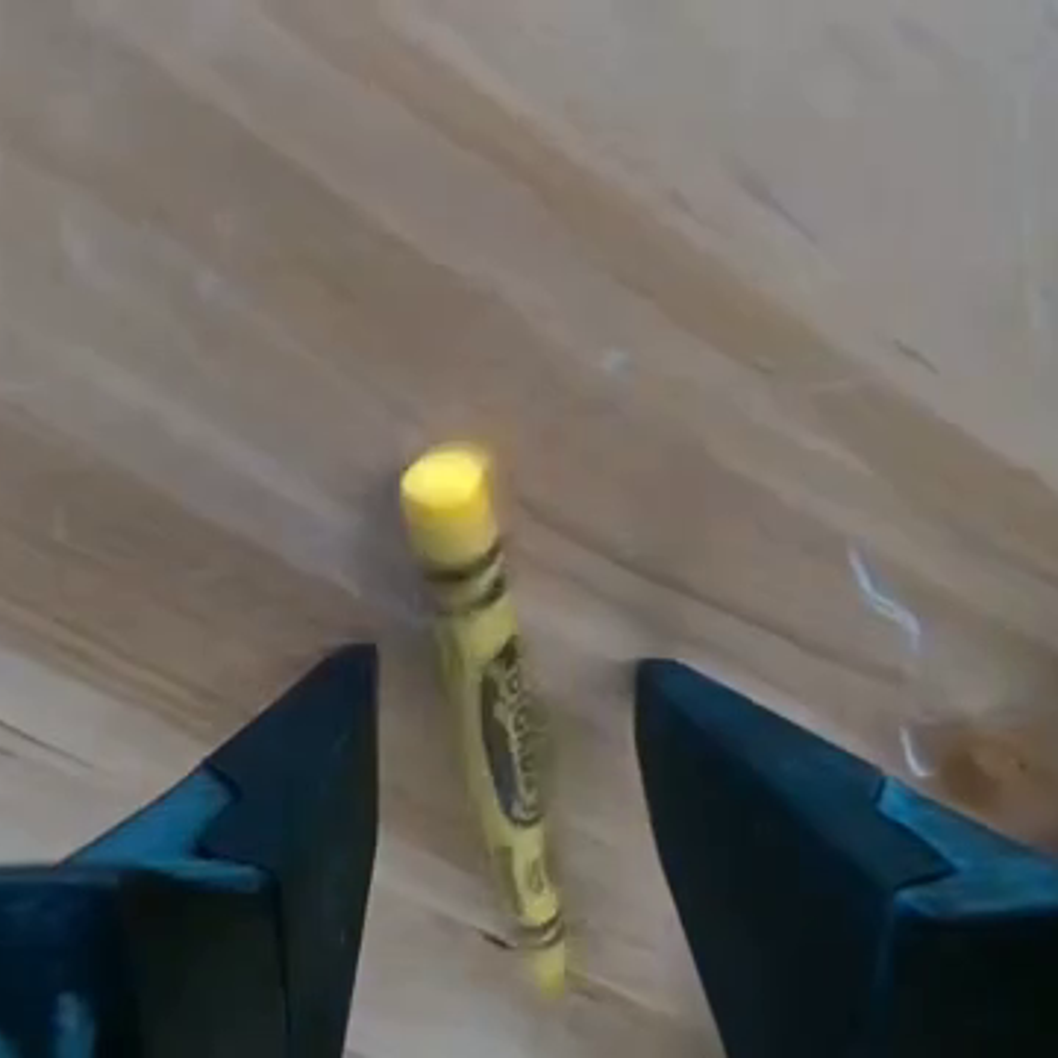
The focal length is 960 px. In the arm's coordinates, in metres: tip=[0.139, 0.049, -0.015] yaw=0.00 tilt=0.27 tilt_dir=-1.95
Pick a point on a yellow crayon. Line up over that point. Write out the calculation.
Yellow crayon: pixel (483, 736)
Where the gripper would land: (533, 691)
Error right in the picture ≈ -0.006 m
Error up in the picture ≈ -0.005 m
Picture right, in the arm's axes = (cos(yaw), sin(yaw)) = (cos(0.00), sin(0.00)) = (1.000, 0.000)
Picture up, in the arm's axes = (-sin(yaw), cos(yaw)) = (0.000, 1.000)
Move = error right × picture right + error up × picture up = -0.006 × (1.000, 0.000) + (-0.005) × (0.000, 1.000) = (-0.006, -0.005) m
Target = tip + move = (0.139, 0.049) + (-0.006, -0.005) = (0.133, 0.044) m
Length of the move = √((-0.006)² + (-0.005)²) = 0.008 m
Lined up to begin with (within 0.02 m)? 0.008 < 0.02, so yes
